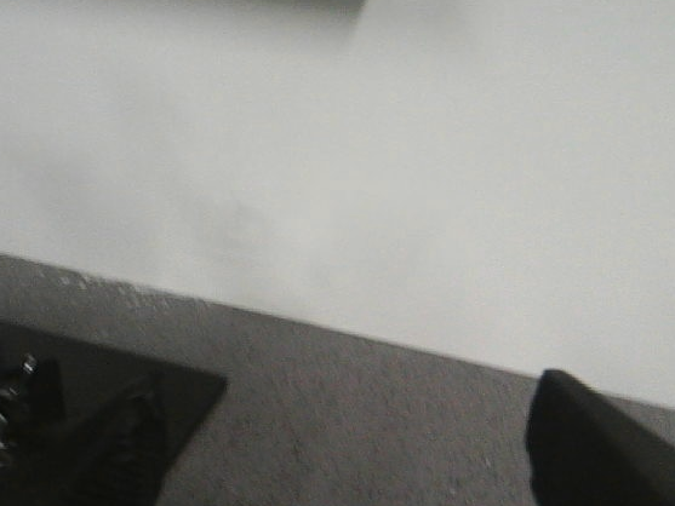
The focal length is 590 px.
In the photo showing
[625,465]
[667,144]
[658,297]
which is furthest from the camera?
[658,297]

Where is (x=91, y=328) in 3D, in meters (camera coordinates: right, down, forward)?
(-0.205, 0.063, 0.504)

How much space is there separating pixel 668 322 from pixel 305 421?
30.4cm

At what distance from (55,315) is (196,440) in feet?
0.646

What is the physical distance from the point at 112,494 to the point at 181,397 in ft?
1.201

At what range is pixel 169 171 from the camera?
0.517 meters

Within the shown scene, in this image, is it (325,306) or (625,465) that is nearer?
(625,465)

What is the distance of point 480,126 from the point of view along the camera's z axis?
1.449 feet

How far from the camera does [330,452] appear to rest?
406 millimetres

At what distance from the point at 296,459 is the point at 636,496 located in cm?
34.9

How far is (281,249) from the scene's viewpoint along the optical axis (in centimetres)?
52.4

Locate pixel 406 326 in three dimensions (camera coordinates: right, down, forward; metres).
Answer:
(0.062, 0.065, 0.527)

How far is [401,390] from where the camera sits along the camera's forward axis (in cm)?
46.9

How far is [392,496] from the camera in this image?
378mm

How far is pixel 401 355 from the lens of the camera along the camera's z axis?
508mm

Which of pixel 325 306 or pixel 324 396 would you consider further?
pixel 325 306

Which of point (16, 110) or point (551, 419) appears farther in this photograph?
point (16, 110)

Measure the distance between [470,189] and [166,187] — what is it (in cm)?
26.1

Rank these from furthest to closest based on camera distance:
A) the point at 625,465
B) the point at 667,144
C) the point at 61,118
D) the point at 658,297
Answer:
the point at 61,118
the point at 658,297
the point at 667,144
the point at 625,465

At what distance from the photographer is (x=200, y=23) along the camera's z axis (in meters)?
0.455

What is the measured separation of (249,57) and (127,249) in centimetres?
22.2

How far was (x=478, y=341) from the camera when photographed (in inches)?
20.40

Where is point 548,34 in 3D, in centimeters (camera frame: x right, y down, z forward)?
(14.5, -15.0, 40.8)
